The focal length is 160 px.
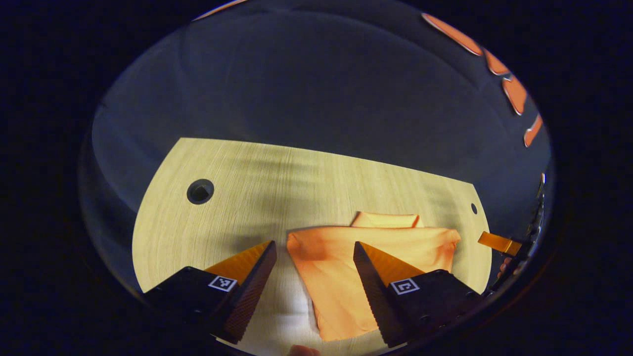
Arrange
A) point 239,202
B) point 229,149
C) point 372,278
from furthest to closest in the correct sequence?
point 229,149 > point 239,202 > point 372,278

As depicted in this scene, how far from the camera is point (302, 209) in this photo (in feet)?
0.869

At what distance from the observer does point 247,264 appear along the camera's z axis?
0.315ft

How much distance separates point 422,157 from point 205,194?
49.3cm

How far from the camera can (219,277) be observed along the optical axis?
0.066 m

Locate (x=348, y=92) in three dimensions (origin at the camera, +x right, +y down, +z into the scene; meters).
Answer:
(0.052, -0.159, 0.210)

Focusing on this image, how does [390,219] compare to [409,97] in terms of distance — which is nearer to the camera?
[409,97]

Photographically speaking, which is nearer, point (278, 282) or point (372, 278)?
point (372, 278)

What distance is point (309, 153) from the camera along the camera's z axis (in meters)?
0.353

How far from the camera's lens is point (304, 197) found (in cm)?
28.1

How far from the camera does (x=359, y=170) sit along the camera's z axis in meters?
0.352

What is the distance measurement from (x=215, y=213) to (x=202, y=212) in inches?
1.06

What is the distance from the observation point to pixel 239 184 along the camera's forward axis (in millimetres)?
268

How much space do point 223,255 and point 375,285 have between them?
21.1 cm

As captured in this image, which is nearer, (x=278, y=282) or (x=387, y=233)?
(x=278, y=282)

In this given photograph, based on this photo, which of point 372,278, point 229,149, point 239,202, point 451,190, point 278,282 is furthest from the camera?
point 451,190

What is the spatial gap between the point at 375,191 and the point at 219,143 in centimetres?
37.7

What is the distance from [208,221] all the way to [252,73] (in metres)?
0.275

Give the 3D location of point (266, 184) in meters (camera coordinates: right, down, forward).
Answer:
(-0.091, 0.006, 0.281)

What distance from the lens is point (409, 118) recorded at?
9.51 inches

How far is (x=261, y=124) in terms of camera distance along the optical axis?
27.1 cm

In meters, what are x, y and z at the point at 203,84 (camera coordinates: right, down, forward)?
(-0.193, -0.190, 0.169)

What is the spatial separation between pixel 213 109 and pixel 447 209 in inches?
25.08
